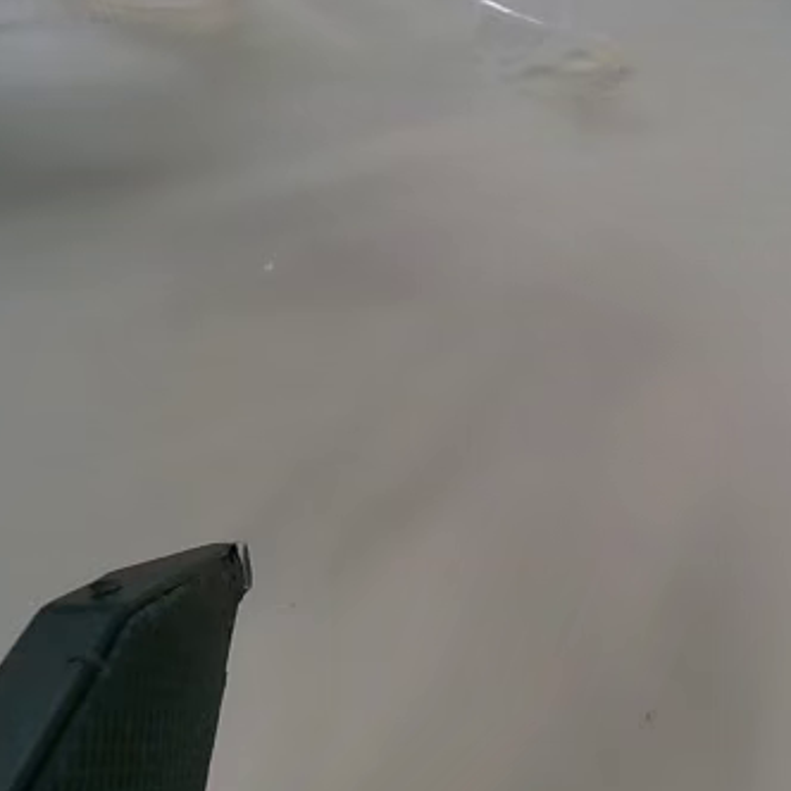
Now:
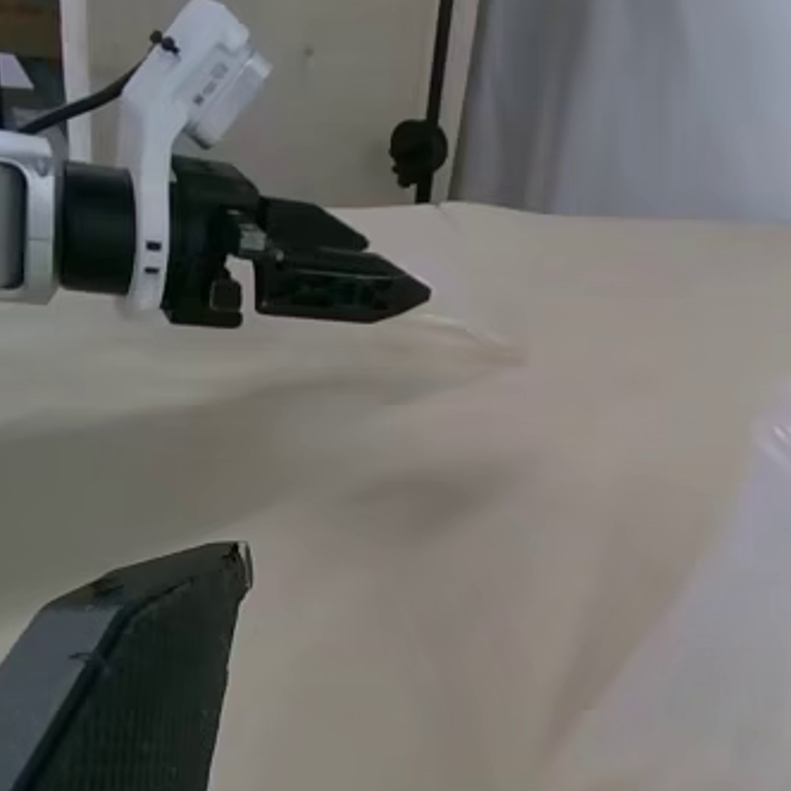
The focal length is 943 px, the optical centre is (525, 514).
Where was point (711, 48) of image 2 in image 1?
out of view
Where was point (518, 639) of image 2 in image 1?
[581, 282]
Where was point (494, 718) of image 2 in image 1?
[551, 337]
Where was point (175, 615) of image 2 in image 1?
on the gripper
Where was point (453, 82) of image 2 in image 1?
out of view
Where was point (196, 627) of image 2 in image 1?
on the gripper
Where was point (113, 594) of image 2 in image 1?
on the gripper
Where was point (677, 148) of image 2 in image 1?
out of view
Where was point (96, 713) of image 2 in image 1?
on the gripper
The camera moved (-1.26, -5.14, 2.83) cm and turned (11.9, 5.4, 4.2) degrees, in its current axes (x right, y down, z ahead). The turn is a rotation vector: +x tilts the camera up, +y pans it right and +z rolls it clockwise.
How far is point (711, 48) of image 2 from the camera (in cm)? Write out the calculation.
In image 1: out of view, so can't triangulate
Depth by eye ≈ 88.3 cm
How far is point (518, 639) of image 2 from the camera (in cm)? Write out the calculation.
In image 1: (581, 282)
Lens distortion: small
Without the rotation = (581, 282) rotated by (-11.9, -5.4, -4.2) degrees = (482, 482)
Parallax in y = 482 - 639 = -157 px
Pixels from centre = 482 - 514 = -32 px
Depth = (focal length × move down - pixels from centre × move ahead) / parallax = (943 × (-5.14) - (-32) × 2.83) / (-157) = (-4847.02 - (-90.56)) / (-157) = -4756.46 / (-157) = 30.3 cm
